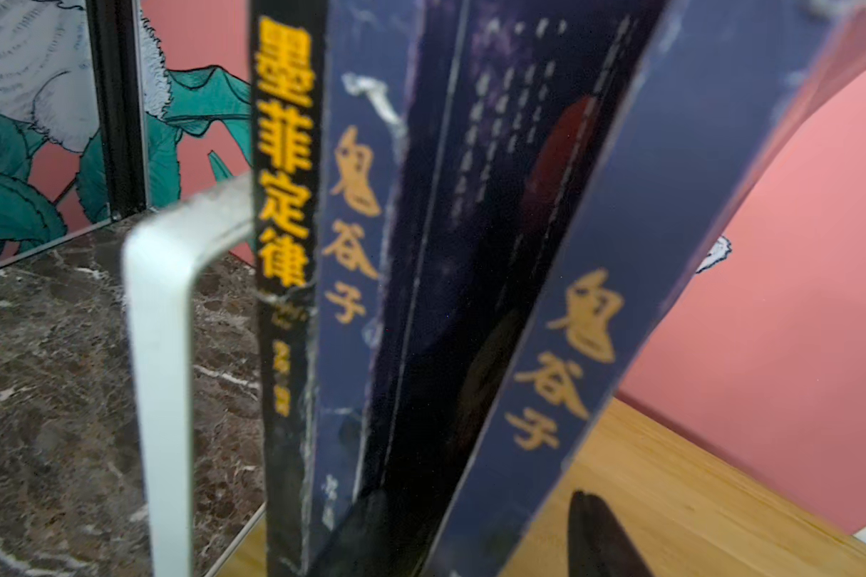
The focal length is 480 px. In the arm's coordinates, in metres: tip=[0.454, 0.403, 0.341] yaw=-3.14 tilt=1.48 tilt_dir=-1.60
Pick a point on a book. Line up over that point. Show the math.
Book: at (723, 65)
Where the gripper would land: below the picture
Error right in the picture ≈ -0.004 m
Error up in the picture ≈ -0.009 m (as if seen from straight overhead; perspective puts the point's pixel above the landing spot)
Picture right, in the arm's axes = (cos(yaw), sin(yaw)) = (cos(-3.14), sin(-3.14)) = (-1.000, -0.002)
Picture up, in the arm's axes = (-sin(yaw), cos(yaw)) = (0.002, -1.000)
Move = error right · picture right + error up · picture up = -0.004 · (-1.000, -0.002) + (-0.009) · (0.002, -1.000) = (0.004, 0.009) m
New position = tip + move = (0.454, 0.403) + (0.004, 0.009) = (0.458, 0.412) m
Distance to move = √(0.004² + 0.009²) = 0.010 m
Lined up before moving (within 0.02 m)? 0.010 < 0.02, so yes
